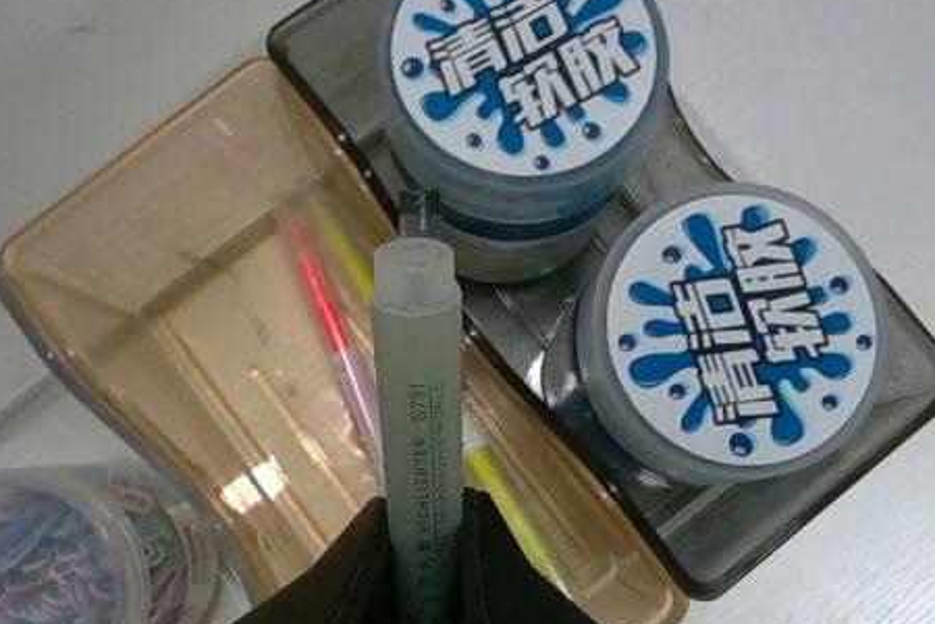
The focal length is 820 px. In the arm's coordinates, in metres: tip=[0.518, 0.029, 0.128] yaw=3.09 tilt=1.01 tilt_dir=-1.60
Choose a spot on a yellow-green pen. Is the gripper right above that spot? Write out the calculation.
Yellow-green pen: at (483, 464)
Going straight down, the gripper lands at: (432, 513)
Offset right in the image ≈ 0.007 m
Offset up in the image ≈ 0.014 m
Image right, in the arm's axes = (cos(yaw), sin(yaw)) = (cos(3.09), sin(3.09)) = (-0.999, 0.052)
Image up, in the arm's axes = (-sin(yaw), cos(yaw)) = (-0.052, -0.999)
Move = offset right · image right + offset up · image up = 0.007 · (-0.999, 0.052) + 0.014 · (-0.052, -0.999) = (-0.008, -0.014) m
Target = tip + move = (0.518, 0.029) + (-0.008, -0.014) = (0.510, 0.015) m
Length of the move = √((-0.008)² + (-0.014)²) = 0.016 m
Lined up (within 0.02 m)? 0.016 < 0.02, so yes
